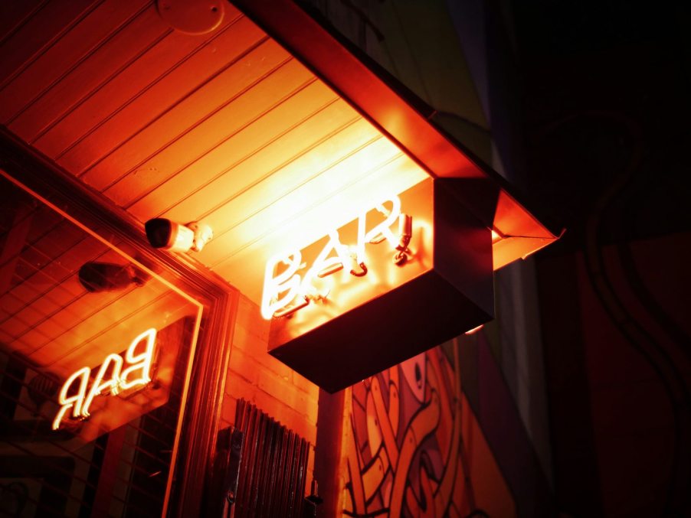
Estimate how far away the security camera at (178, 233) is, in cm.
387.1
